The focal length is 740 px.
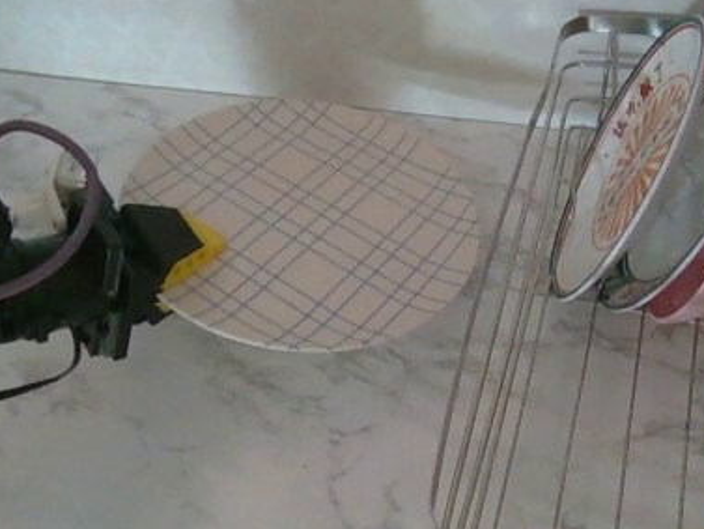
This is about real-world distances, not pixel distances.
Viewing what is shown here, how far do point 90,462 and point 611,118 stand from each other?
0.430m

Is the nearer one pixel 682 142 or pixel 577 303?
pixel 682 142

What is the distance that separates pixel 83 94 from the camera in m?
0.761

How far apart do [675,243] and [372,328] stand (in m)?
0.178

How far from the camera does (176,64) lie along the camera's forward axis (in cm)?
71.9

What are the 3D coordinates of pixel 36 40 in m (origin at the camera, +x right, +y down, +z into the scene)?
(-0.333, -0.236, 0.760)

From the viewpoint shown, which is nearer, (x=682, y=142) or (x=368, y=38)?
(x=682, y=142)

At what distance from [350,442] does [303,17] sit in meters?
0.361

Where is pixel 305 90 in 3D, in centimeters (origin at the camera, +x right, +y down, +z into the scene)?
(-4.4, -16.2, 68.9)

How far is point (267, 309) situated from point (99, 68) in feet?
1.424

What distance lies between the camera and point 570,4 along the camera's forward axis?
0.543 m

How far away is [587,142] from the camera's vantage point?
60.7cm

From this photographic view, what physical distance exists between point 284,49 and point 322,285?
27.4 cm

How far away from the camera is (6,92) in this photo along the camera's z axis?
78.5cm

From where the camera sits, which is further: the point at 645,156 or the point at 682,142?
the point at 645,156

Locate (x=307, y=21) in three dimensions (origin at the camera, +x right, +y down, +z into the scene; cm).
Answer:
(-3.9, -20.6, 62.8)

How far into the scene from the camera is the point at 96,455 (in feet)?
1.584

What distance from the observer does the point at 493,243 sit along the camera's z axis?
0.546 metres

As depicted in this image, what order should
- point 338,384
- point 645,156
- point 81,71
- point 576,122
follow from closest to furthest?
point 645,156
point 338,384
point 576,122
point 81,71

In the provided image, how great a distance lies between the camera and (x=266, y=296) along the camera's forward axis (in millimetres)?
472

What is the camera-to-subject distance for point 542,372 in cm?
48.3

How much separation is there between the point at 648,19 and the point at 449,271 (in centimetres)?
22.7

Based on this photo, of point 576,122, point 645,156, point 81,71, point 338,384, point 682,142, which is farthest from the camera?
point 81,71
